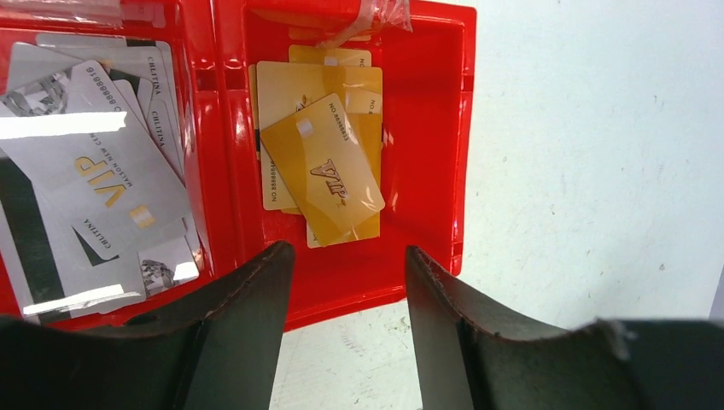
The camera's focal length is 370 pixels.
Input: How far are the tips of the gripper jaws from the gold credit card at (347, 57) in inches? Spell it out.
Output: five inches
